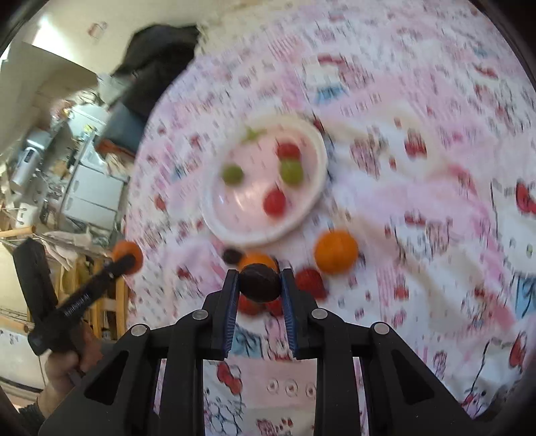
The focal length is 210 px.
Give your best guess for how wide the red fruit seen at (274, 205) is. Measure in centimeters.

2.7 centimeters

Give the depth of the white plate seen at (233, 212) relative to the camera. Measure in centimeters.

30.0 centimeters

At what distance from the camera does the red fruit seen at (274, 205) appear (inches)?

9.7 inches

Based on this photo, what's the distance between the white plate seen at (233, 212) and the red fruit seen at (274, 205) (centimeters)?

7.9 centimeters

